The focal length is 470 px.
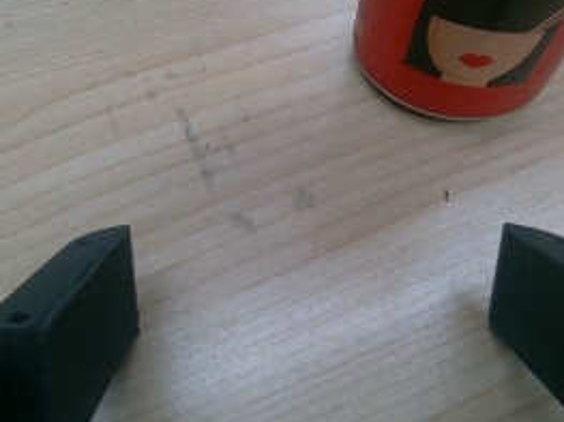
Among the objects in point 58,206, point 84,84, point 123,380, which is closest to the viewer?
point 123,380

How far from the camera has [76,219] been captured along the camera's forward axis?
0.119m

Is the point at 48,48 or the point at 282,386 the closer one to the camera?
the point at 282,386

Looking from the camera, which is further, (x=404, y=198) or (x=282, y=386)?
(x=404, y=198)

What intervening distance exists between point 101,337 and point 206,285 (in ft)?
0.125

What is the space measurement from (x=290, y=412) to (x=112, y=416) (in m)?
0.038

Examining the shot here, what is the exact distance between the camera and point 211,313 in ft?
0.353

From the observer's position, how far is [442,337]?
10.6 cm

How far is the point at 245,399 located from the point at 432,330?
4.5cm

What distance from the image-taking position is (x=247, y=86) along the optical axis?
0.143 meters

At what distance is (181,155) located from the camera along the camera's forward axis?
5.10 inches

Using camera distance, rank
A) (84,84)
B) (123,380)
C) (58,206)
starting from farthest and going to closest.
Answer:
(84,84) → (58,206) → (123,380)

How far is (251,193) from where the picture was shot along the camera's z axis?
4.88 inches

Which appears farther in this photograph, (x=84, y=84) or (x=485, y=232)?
(x=84, y=84)

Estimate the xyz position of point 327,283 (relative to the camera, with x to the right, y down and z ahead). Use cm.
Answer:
(1.1, 1.8, 11.2)

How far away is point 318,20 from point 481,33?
0.210 ft

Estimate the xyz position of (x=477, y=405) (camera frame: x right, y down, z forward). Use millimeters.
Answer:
(42, 42, 99)

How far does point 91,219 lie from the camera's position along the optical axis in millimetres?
119

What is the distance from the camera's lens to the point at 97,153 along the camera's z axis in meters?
0.130

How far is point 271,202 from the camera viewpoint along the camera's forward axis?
0.123m

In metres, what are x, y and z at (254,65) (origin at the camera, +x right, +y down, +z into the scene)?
(-0.009, -0.046, 0.147)

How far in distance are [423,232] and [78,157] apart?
3.76 inches

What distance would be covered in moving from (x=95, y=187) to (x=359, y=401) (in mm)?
86
